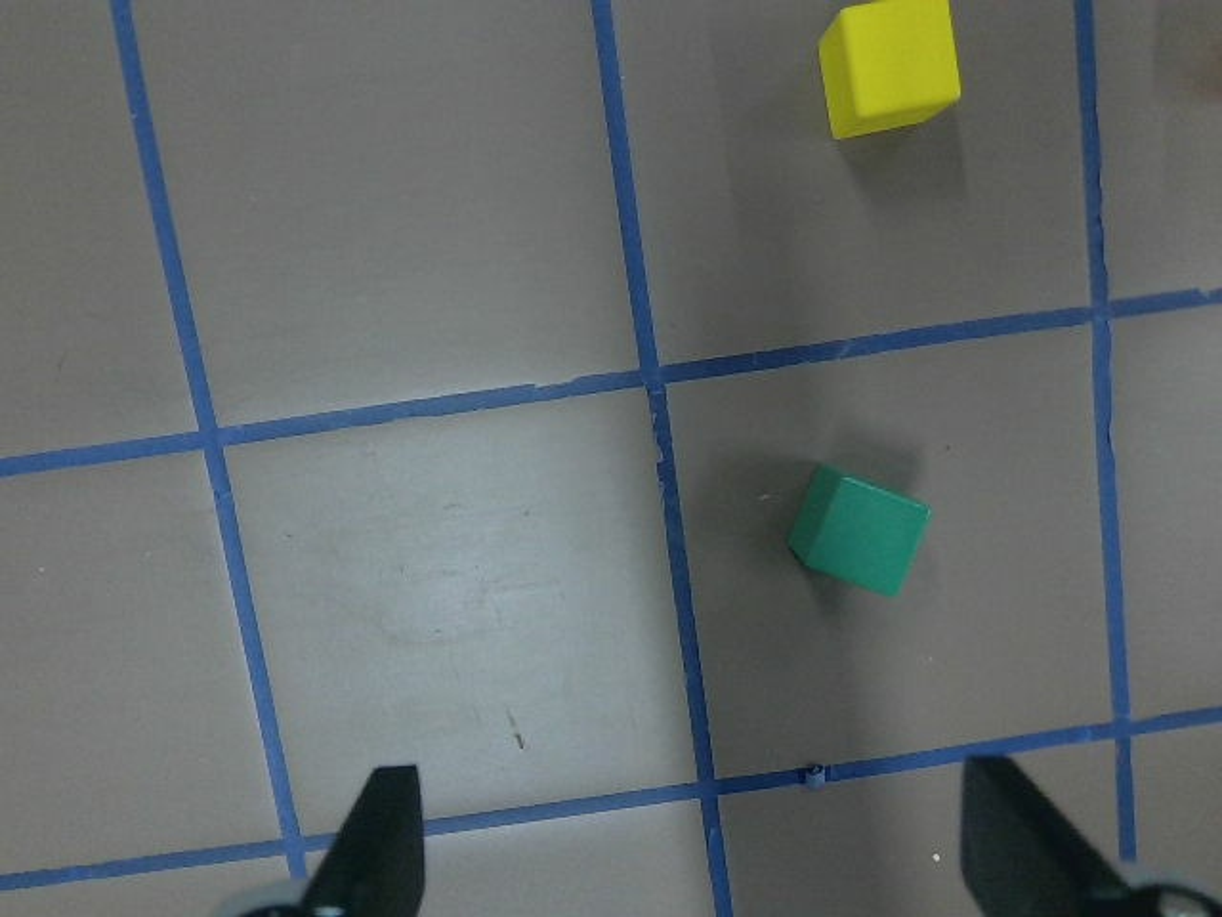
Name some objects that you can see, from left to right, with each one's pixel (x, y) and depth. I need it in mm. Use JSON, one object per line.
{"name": "green cube", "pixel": [863, 533], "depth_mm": 443}
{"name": "yellow cube", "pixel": [884, 63], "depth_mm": 410}

